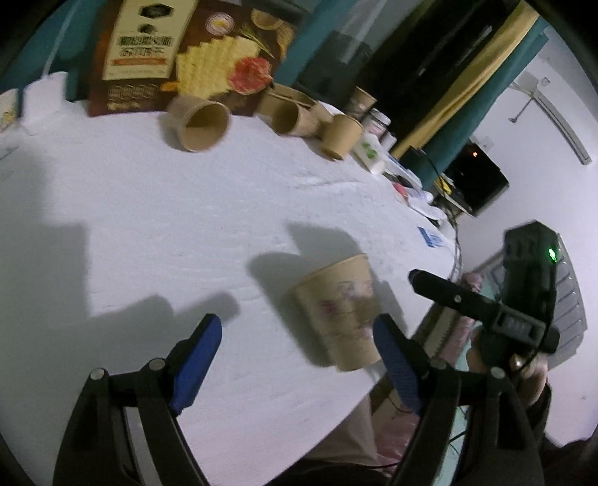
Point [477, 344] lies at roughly 0.162 metres from the camera.
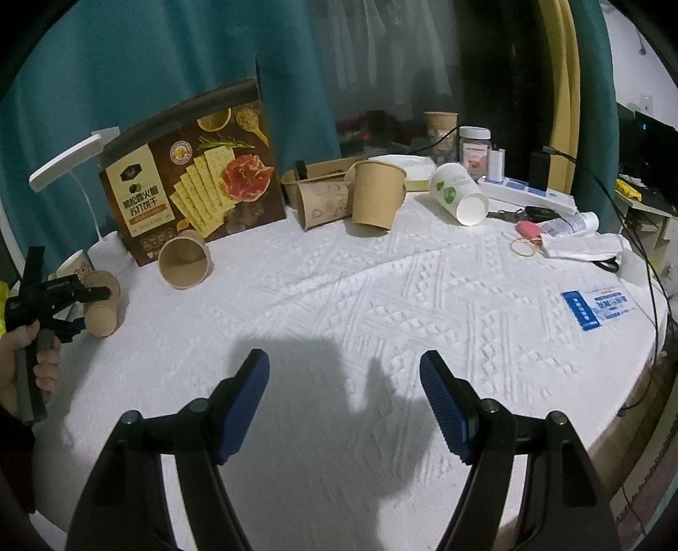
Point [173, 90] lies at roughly 0.328 metres from the camera.
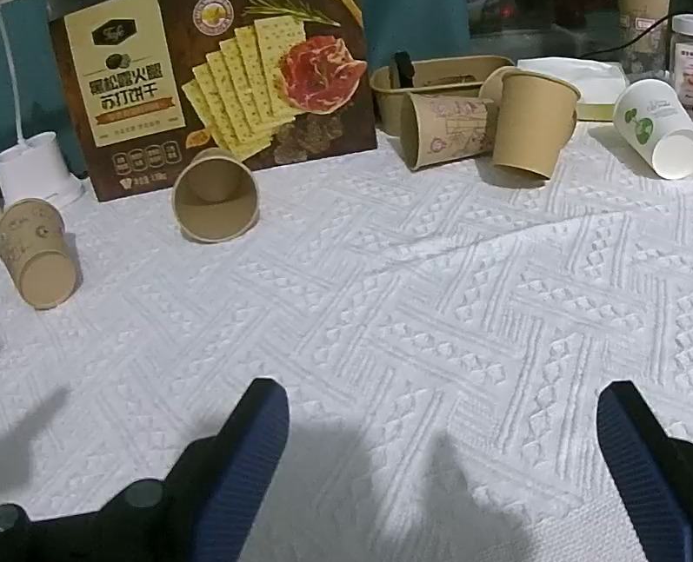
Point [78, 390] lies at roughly 0.325 metres from the camera.
